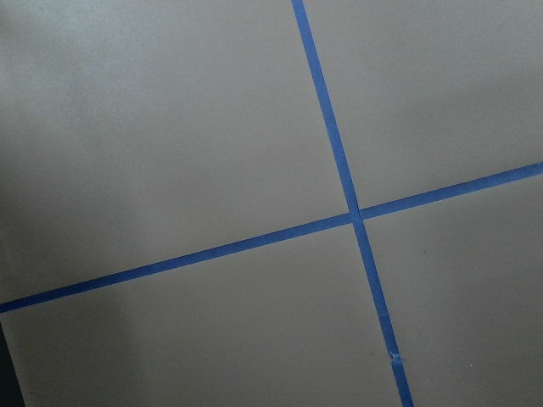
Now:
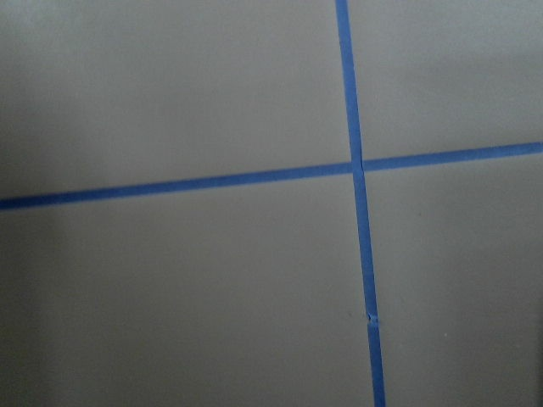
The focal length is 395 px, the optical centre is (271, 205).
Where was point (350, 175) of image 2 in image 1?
[350, 224]
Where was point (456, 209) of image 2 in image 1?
[460, 242]
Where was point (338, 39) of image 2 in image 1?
[319, 103]
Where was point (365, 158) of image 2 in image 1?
[361, 207]
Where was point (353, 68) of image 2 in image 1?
[336, 126]
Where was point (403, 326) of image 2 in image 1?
[426, 361]
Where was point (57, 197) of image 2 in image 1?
[106, 279]
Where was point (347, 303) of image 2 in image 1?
[367, 343]
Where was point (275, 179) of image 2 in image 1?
[282, 238]
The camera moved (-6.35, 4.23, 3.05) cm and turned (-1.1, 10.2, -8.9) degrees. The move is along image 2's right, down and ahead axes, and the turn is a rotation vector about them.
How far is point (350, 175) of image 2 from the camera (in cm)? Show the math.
Match in image 1: (350, 224)
Lens distortion: small
Without the rotation = (350, 224) rotated by (1.1, -10.2, 8.9) degrees = (276, 222)
Disparity in x = 276 − 350 = -74 px
Pixels from centre = 276 − 271 = 5 px
Depth = (focal length × move right − pixels from centre × move ahead) ÷ disparity = (395 × (-6.35) − 5 × 3.05) ÷ (-74) = (-2508.25 − 15.25) ÷ (-74) = -2523.5 ÷ (-74) = 34.1 cm
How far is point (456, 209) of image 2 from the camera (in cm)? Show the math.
Match in image 1: (460, 242)
Lens distortion: small
Without the rotation = (460, 242) rotated by (1.1, -10.2, 8.9) degrees = (373, 254)
Disparity in x = 373 − 456 = -83 px
Pixels from centre = 373 − 271 = 102 px
Depth = (focal length × move right − pixels from centre × move ahead) ÷ disparity = (395 × (-6.35) − 102 × 3.05) ÷ (-83) = (-2508.25 − 311.1) ÷ (-83) = -2819.35 ÷ (-83) = 34.0 cm
